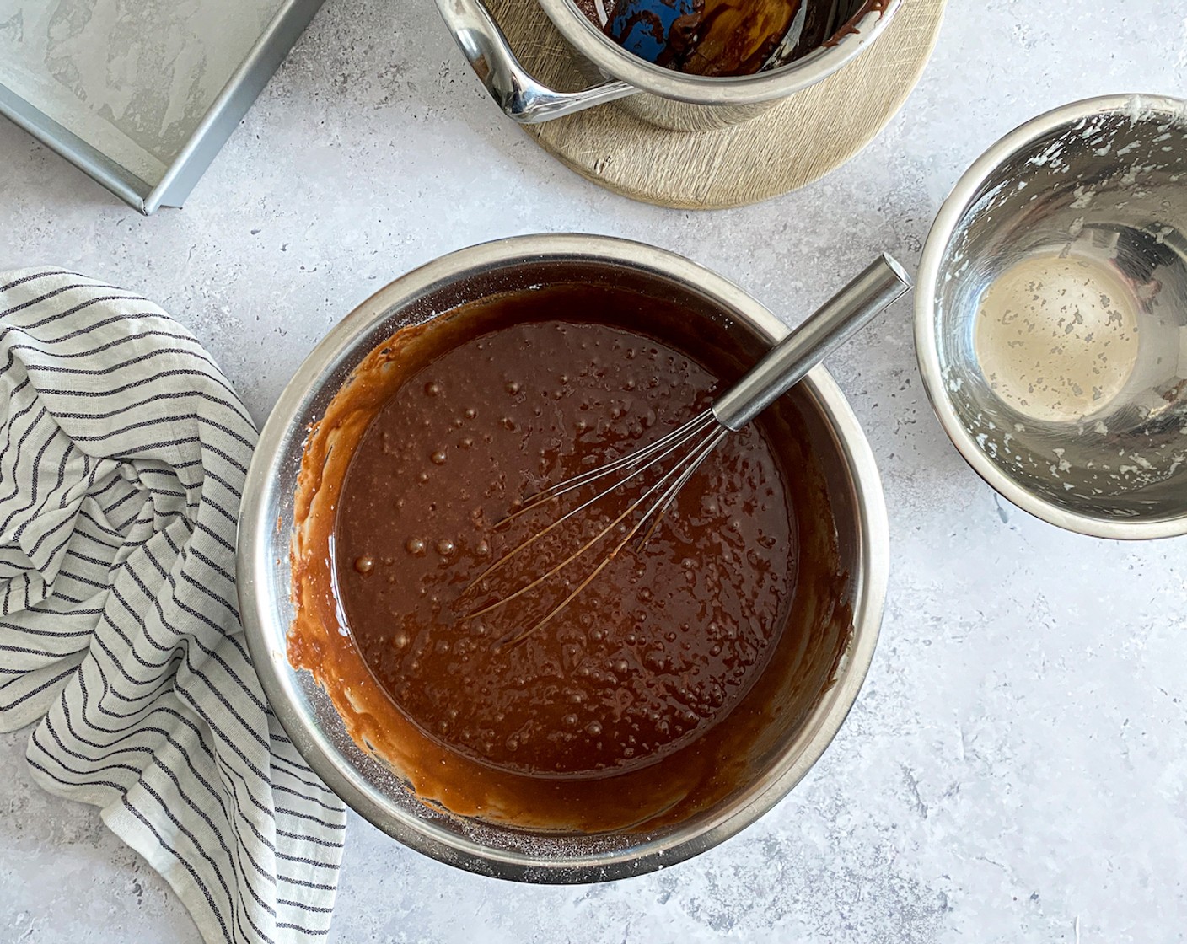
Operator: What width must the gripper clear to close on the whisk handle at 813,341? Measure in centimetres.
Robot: I'd estimate 1.5 centimeters.
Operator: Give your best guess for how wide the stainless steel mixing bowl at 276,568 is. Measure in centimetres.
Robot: I'd say 26.1 centimeters.
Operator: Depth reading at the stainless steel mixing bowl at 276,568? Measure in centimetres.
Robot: The camera is 55.4 centimeters from the stainless steel mixing bowl at 276,568.
